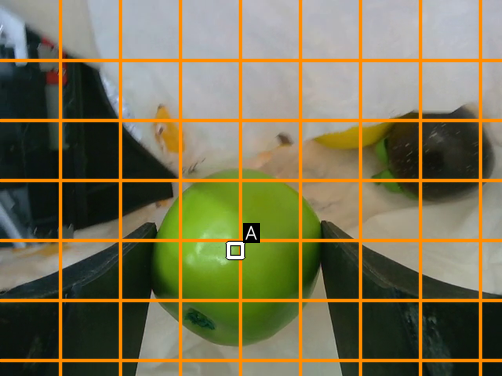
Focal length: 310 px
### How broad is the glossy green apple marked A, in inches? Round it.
Maybe 3 in.

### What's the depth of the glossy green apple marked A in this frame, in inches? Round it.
That's 4 in.

